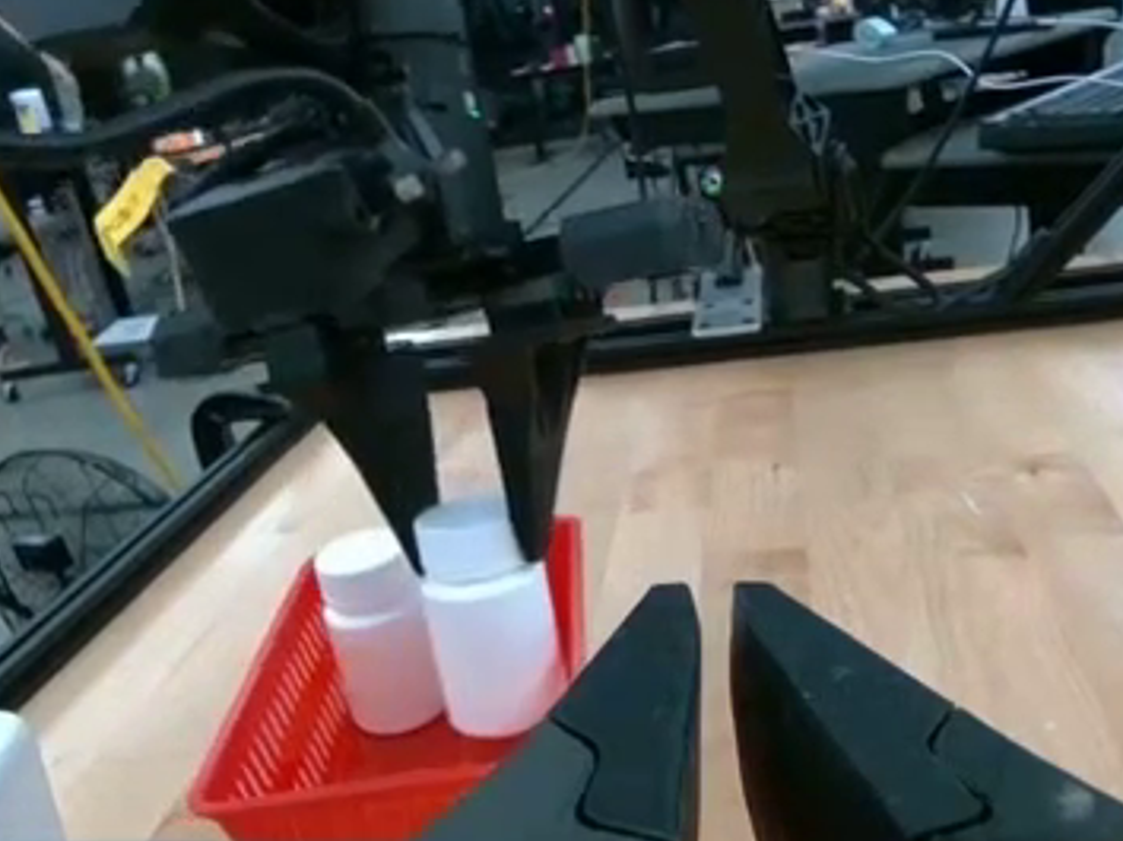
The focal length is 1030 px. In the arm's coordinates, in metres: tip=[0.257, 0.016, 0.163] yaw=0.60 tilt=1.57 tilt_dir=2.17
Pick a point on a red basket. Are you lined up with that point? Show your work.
Red basket: pixel (379, 785)
Going straight down, the gripper lands: below the picture
Offset right in the picture ≈ -0.091 m
Offset up in the picture ≈ 0.131 m
Picture right, in the arm's axes = (cos(yaw), sin(yaw)) = (cos(0.60), sin(0.60)) = (0.825, 0.565)
Picture up, in the arm's axes = (-sin(yaw), cos(yaw)) = (-0.565, 0.825)
Move = offset right × picture right + offset up × picture up = -0.091 × (0.825, 0.565) + 0.131 × (-0.565, 0.825) = (-0.149, 0.057) m
Target = tip + move = (0.257, 0.016) + (-0.149, 0.057) = (0.108, 0.073) m
Length of the move = √((-0.149)² + 0.057²) = 0.160 m
Lined up (within 0.02 m)? 0.160 ≥ 0.02, so no
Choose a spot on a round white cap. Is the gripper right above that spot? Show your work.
Round white cap: pixel (369, 585)
Going straight down, the gripper lands: below the picture
Offset right in the picture ≈ -0.112 m
Offset up in the picture ≈ 0.227 m
Picture right, in the arm's axes = (cos(yaw), sin(yaw)) = (cos(0.60), sin(0.60)) = (0.825, 0.565)
Picture up, in the arm's axes = (-sin(yaw), cos(yaw)) = (-0.565, 0.825)
Move = offset right × picture right + offset up × picture up = -0.112 × (0.825, 0.565) + 0.227 × (-0.565, 0.825) = (-0.221, 0.124) m
Target = tip + move = (0.257, 0.016) + (-0.221, 0.124) = (0.036, 0.140) m
Length of the move = √((-0.221)² + 0.124²) = 0.253 m
Lined up (within 0.02 m)? 0.253 ≥ 0.02, so no
